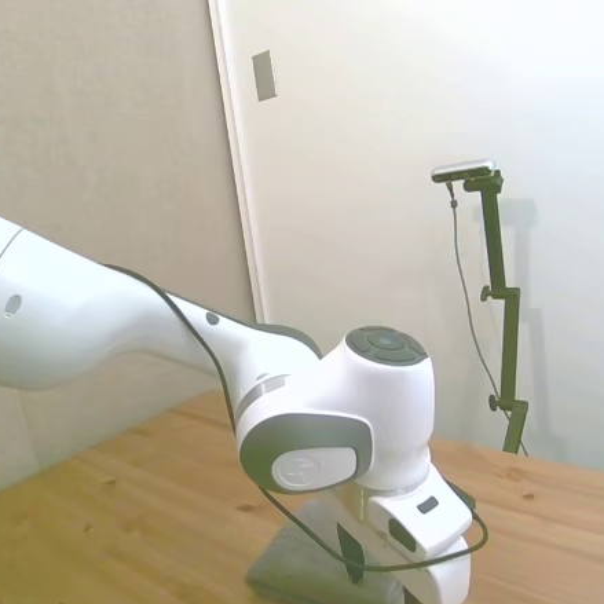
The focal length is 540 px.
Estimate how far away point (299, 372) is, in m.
0.46
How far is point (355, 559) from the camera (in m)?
0.63
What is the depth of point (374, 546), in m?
0.55
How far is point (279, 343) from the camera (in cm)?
51.9
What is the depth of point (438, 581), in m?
0.47
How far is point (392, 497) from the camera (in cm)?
48.2
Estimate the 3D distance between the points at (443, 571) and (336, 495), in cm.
14.8
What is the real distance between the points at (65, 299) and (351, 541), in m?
0.42
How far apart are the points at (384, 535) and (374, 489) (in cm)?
8.2
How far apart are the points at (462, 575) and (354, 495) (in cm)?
11.7
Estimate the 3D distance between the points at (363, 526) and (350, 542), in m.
0.07
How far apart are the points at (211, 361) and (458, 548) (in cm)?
28.2
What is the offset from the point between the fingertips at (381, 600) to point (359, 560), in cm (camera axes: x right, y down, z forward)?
-2.3, -3.8, 1.8
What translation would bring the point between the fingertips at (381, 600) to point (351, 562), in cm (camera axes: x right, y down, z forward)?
-3.4, -4.1, 0.8
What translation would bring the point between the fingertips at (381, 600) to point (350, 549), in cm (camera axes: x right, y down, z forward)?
-3.7, -6.0, -0.3
